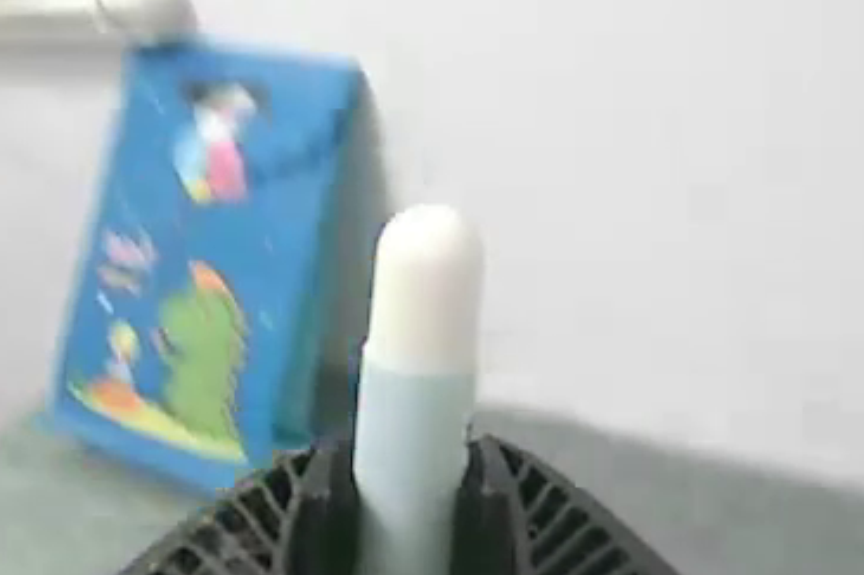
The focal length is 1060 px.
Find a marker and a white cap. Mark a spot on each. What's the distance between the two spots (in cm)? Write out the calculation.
Marker: pixel (417, 391), depth: about 12.0 cm
White cap: pixel (427, 273), depth: about 11.8 cm
Gap across the image: about 1.3 cm
Depth gap = 12.0 - 11.8 = 0.2 cm
Distance = sqrt(gap across the image^2 + depth gap^2) = sqrt(1.3^2 + 0.2^2) = 1.3 cm
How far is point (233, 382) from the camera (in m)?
0.645
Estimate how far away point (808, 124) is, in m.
0.512
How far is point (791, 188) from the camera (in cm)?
52.9
